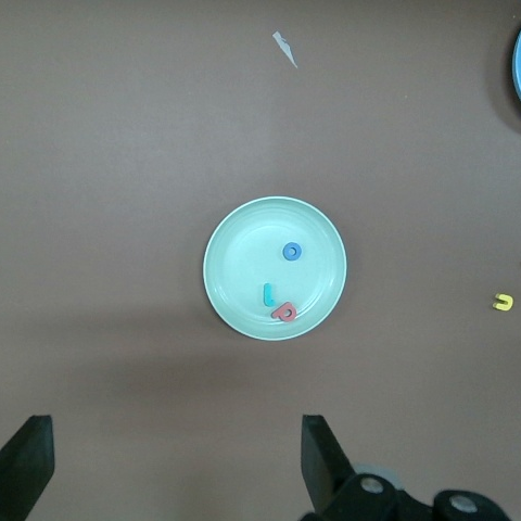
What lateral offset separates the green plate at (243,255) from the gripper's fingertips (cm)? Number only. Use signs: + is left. -6.3
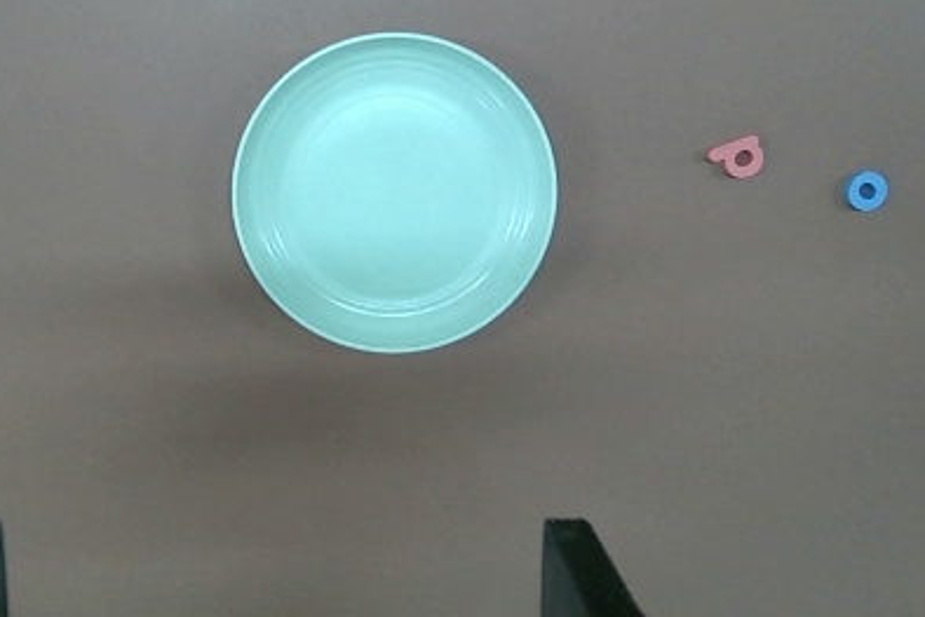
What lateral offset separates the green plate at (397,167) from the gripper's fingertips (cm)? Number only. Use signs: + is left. -5.0
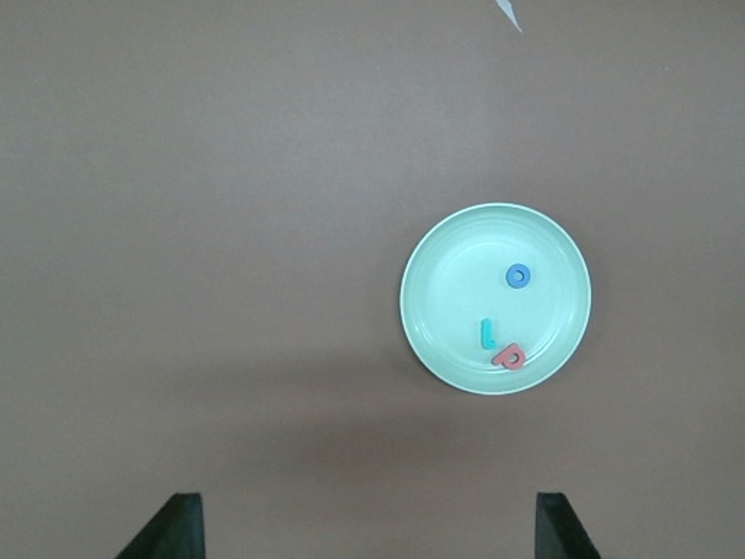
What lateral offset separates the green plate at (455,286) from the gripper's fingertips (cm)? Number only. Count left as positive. -6.0
